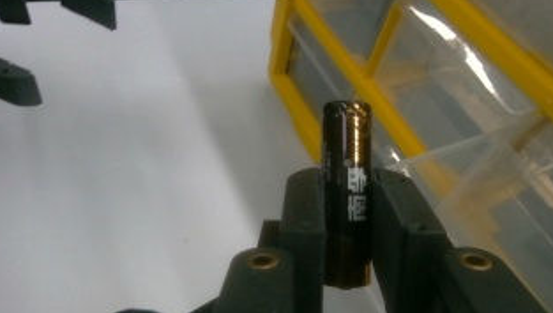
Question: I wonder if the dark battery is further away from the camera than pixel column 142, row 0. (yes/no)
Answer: No.

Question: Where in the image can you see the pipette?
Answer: I can't find the pipette in this picture.

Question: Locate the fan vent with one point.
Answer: I'd need a view that shows the fan vent, and this one doesn't.

